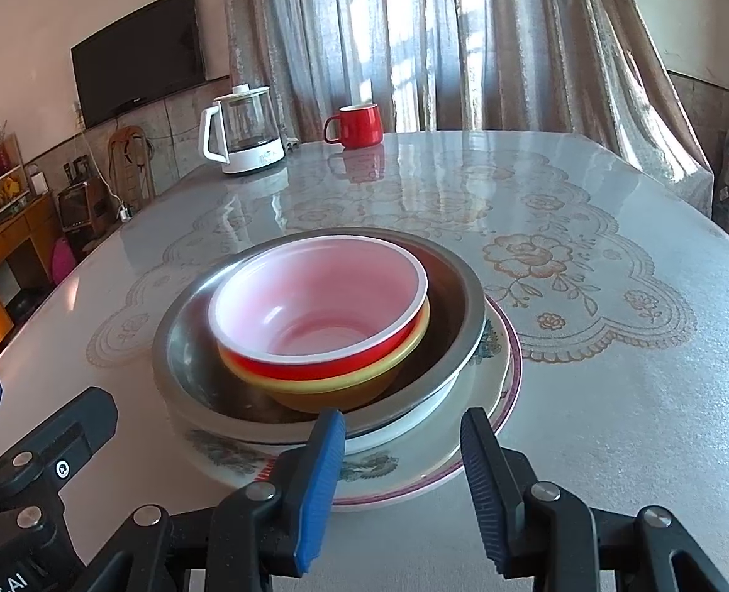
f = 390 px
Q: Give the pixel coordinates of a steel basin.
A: <190, 354>
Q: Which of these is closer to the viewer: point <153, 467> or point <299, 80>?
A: Point <153, 467>
